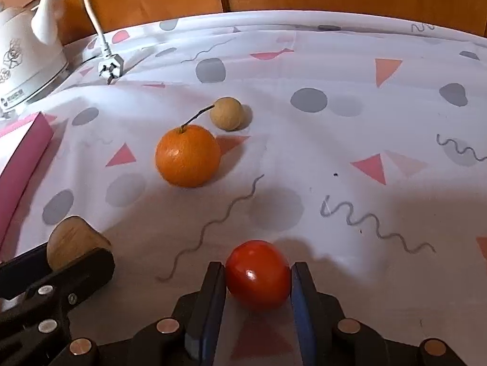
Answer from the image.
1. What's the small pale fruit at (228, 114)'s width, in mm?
25
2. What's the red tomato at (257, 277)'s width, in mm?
30
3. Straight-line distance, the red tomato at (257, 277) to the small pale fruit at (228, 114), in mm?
133
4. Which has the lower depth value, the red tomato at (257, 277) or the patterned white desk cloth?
red tomato
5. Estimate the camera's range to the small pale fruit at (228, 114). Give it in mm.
207
